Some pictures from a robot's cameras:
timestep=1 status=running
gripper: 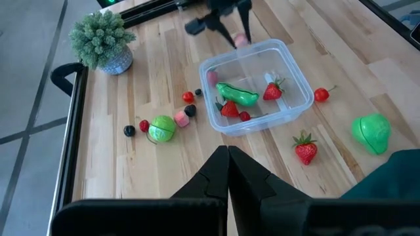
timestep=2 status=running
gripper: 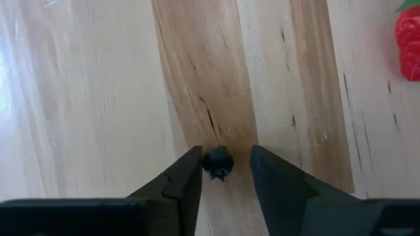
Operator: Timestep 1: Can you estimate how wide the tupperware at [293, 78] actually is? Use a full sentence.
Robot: The breadth of the tupperware at [293, 78] is about 0.173 metres.
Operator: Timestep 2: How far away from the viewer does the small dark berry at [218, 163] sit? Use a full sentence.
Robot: The camera is separated from the small dark berry at [218, 163] by 0.103 metres.
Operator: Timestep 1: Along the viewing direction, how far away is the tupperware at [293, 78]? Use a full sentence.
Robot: Along the camera's viewing axis, the tupperware at [293, 78] is 0.379 metres out.
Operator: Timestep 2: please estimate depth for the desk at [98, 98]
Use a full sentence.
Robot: The depth of the desk at [98, 98] is 0.111 metres.
